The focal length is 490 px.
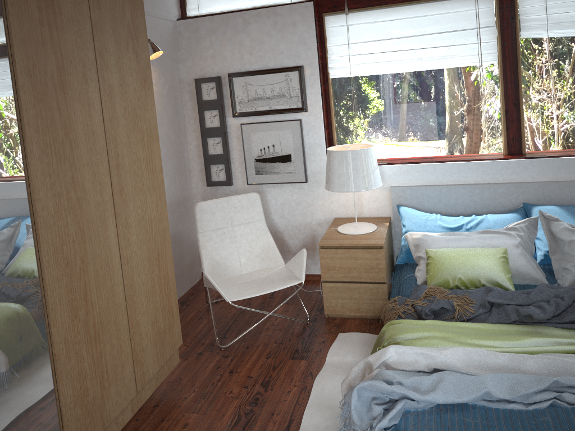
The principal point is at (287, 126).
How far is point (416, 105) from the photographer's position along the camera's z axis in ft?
12.2

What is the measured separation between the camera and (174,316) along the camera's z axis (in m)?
2.61

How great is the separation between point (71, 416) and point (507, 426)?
1.59m

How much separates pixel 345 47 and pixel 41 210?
102 inches

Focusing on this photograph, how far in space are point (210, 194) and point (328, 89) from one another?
132 centimetres

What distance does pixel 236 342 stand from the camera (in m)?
3.08

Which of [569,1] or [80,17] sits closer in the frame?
[80,17]

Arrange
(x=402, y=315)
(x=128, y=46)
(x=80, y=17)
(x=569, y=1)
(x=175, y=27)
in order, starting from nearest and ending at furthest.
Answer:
1. (x=80, y=17)
2. (x=128, y=46)
3. (x=402, y=315)
4. (x=569, y=1)
5. (x=175, y=27)

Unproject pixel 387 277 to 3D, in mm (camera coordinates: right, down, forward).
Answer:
(655, 987, 3204)

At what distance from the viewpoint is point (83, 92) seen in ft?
6.68

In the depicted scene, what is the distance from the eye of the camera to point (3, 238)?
1627 mm

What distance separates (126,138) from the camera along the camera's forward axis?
230cm

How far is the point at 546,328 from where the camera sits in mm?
2203

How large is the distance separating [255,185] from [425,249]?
1.48m

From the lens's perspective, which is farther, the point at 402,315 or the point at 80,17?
the point at 402,315

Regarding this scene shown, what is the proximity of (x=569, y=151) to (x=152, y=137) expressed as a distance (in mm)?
2855

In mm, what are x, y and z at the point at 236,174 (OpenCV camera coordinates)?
(-423, 392, 4033)

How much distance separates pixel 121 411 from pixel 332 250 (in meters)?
1.53

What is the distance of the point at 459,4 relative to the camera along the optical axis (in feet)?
11.6

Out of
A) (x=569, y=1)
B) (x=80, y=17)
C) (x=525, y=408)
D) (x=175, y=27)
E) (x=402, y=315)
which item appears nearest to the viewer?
(x=525, y=408)

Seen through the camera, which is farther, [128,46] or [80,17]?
[128,46]

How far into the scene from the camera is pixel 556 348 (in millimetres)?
2027

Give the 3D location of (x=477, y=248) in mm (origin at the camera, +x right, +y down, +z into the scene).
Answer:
(1130, 726, 2921)
